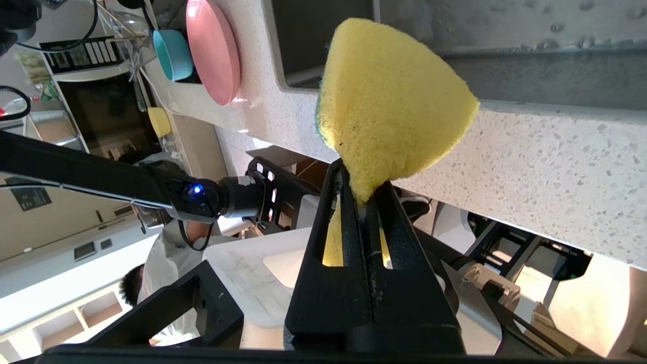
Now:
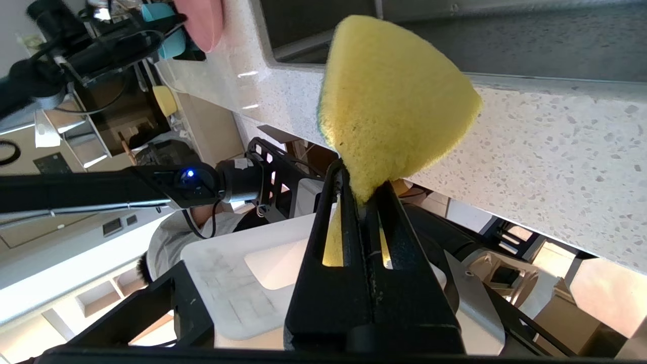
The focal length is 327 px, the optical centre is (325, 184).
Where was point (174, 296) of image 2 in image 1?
[199, 293]
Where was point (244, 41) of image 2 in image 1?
[258, 67]
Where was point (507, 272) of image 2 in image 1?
[492, 290]
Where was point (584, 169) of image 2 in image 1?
[567, 175]
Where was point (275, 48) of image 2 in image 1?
[287, 74]
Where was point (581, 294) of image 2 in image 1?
[559, 316]
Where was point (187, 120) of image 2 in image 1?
[181, 141]
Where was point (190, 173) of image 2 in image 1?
[197, 189]
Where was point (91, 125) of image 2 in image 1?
[81, 143]
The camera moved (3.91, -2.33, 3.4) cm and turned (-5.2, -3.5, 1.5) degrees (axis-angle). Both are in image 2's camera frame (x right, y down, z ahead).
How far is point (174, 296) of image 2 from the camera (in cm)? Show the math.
In image 1: (199, 293)
Lens distortion: small
With the camera's turn undone = (199, 293) rotated by (5.2, 3.5, -1.5) degrees = (227, 262)
Parallax in x = 227 - 174 = 53 px
Pixels from centre = 227 - 325 = -98 px
Depth = (focal length * move right - pixels from centre * move ahead) / parallax = (327 * 3.91 - (-98) * 3.4) / 53 = (1278.57 - (-333.2)) / 53 = 1611.77 / 53 = 30.4 cm
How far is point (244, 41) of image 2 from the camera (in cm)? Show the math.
In image 1: (258, 67)
Lens distortion: small
With the camera's turn undone = (258, 67) rotated by (5.2, 3.5, -1.5) degrees = (273, 35)
Parallax in x = 273 - 244 = 29 px
Pixels from centre = 273 - 325 = -52 px
Depth = (focal length * move right - pixels from centre * move ahead) / parallax = (327 * 3.91 - (-52) * 3.4) / 29 = (1278.57 - (-176.8)) / 29 = 1455.37 / 29 = 50.2 cm
